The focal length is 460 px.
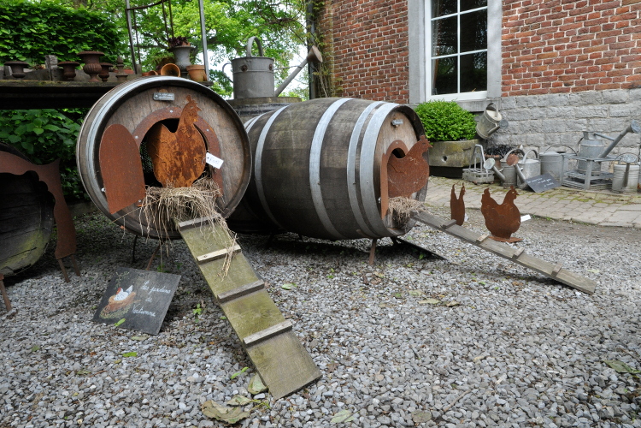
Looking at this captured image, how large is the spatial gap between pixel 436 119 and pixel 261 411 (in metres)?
6.05

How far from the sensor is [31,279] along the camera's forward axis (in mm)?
3518

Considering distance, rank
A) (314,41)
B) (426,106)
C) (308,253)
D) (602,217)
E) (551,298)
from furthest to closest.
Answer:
(314,41) > (426,106) > (602,217) > (308,253) > (551,298)

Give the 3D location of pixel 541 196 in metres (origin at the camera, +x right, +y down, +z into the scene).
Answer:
(2.84, -0.23, 5.93)

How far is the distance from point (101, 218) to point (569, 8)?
6.70m

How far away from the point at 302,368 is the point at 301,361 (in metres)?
0.04

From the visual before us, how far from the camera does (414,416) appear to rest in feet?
6.07

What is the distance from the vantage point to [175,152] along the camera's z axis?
9.61 feet

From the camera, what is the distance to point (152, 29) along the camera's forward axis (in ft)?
44.0

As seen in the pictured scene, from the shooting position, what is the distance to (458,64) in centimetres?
766

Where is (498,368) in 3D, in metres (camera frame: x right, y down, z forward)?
(0.83, 0.72, 2.14)

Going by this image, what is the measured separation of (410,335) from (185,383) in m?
1.16

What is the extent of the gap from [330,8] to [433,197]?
15.7 feet

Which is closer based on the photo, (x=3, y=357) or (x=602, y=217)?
(x=3, y=357)

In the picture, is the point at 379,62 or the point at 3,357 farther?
the point at 379,62

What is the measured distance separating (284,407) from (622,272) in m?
2.76

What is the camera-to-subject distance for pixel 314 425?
1.82 m

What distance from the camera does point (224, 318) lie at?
2742 millimetres

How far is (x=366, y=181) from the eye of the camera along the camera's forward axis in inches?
124

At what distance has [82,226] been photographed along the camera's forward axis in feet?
17.0

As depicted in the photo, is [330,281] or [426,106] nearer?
[330,281]

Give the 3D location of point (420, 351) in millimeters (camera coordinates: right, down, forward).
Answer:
(498, 687, 2309)

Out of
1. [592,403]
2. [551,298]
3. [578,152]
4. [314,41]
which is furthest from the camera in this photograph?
[314,41]
